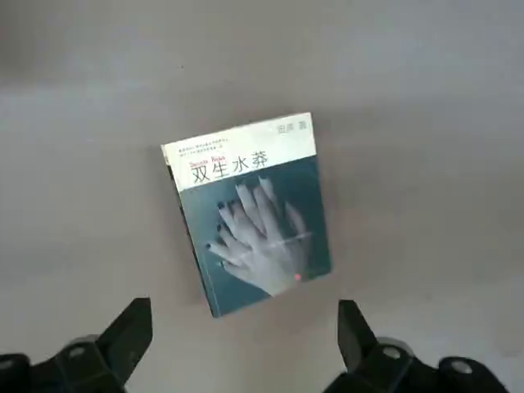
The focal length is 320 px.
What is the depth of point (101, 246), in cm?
37.9
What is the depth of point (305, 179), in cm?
37.9
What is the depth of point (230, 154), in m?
0.342
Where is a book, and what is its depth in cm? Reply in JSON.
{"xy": [246, 179], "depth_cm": 35.6}
